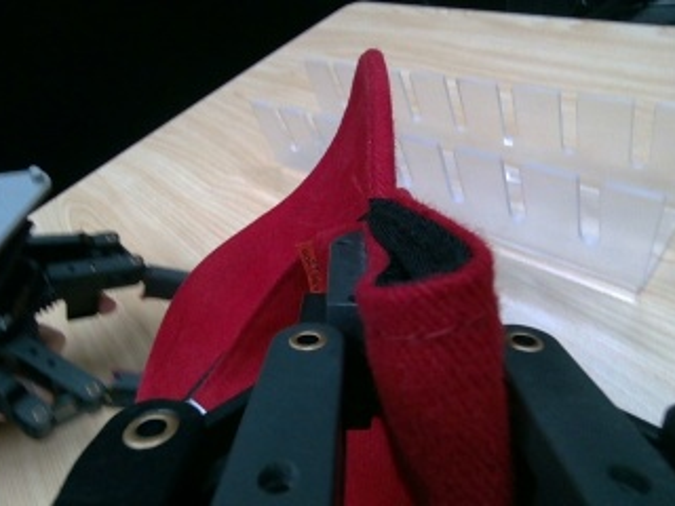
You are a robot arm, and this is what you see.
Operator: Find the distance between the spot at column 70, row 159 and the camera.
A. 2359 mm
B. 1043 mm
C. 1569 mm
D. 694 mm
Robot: D
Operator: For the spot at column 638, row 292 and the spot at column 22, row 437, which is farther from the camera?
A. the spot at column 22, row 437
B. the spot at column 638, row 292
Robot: A
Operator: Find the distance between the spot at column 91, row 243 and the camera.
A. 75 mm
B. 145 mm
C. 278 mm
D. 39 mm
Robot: C
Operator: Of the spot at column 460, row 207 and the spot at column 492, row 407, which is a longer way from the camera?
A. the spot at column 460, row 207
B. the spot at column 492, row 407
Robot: A
